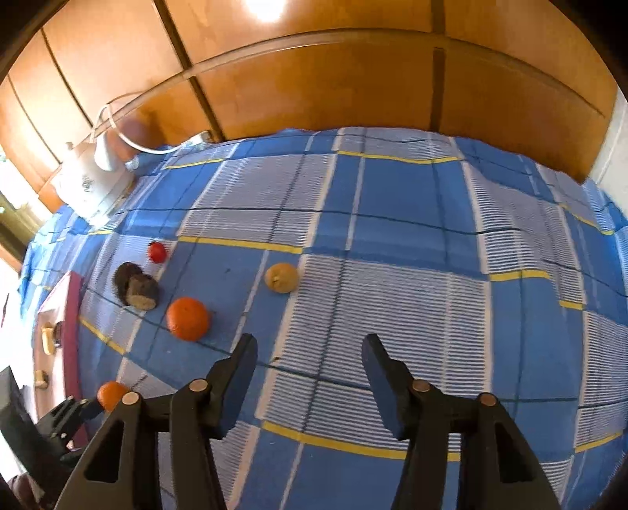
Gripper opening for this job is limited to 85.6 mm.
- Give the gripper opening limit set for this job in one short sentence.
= The gripper opening is limited to 85.6 mm.
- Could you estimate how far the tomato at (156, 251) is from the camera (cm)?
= 24.5
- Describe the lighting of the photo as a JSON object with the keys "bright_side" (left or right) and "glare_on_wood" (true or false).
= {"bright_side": "left", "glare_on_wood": true}
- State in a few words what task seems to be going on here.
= Picking up small produce-like items
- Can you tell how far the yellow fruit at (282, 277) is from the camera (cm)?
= 19.4
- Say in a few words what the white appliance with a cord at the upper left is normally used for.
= Possibly boiling water, but unclear
